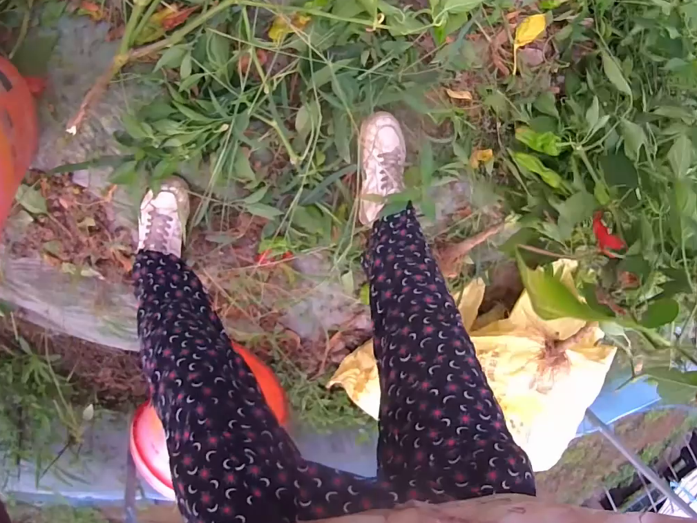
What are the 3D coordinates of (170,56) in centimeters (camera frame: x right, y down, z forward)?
(-27.4, -28.4, 53.4)

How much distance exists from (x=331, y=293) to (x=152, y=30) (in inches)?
25.71

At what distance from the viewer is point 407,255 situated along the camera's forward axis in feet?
2.209

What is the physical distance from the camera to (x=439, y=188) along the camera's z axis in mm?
852

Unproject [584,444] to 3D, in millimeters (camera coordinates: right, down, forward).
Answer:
(2513, 2158, 3938)

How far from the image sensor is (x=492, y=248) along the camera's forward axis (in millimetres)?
976

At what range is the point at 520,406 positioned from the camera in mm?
1035

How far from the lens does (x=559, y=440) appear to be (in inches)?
46.84

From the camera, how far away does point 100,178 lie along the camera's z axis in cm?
64.6

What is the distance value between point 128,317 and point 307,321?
0.424m

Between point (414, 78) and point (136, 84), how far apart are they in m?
0.467

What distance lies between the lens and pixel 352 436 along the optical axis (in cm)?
125.0

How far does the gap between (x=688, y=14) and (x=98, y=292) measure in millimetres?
1257

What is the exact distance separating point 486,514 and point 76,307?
85.6 centimetres

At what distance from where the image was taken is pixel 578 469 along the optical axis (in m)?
4.072

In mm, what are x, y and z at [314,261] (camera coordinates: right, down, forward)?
(-72, 2, 895)

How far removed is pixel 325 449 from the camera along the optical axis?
4.045 feet
